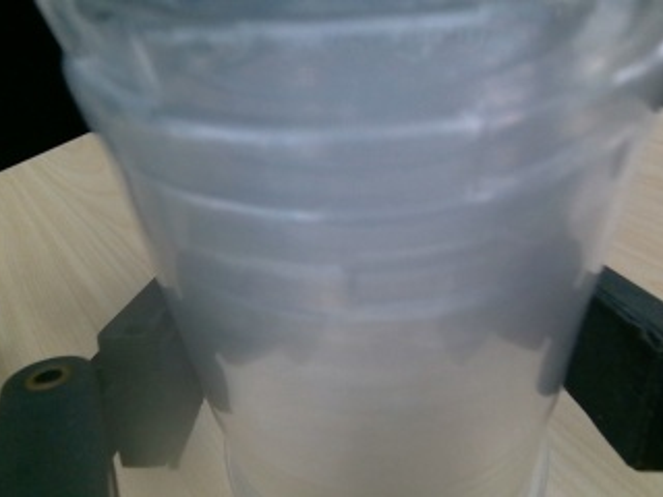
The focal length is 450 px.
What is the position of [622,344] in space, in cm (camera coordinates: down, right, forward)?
(1.7, 5.1, 7.8)

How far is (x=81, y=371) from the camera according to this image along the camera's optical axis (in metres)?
0.067

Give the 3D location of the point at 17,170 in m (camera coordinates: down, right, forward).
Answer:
(-0.066, -0.265, 0.382)

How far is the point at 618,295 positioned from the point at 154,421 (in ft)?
0.283

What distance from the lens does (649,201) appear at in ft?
0.902

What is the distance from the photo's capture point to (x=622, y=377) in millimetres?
78

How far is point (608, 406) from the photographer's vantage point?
0.082 m

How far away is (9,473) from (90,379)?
0.017m

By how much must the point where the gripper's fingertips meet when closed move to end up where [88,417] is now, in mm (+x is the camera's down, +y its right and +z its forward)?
(15, -42, -54)

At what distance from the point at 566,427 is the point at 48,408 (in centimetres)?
19.4

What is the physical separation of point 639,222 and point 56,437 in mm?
304

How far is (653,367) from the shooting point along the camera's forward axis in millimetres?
71

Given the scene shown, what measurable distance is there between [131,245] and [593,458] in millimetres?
278

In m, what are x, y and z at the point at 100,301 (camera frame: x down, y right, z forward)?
(0.031, -0.135, 0.265)

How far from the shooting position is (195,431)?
0.665ft

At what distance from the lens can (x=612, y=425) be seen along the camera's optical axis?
0.081 metres

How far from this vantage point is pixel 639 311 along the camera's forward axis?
7.7 centimetres

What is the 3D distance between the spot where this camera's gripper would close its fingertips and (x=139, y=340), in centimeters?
5.8

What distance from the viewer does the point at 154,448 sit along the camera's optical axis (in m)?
0.078
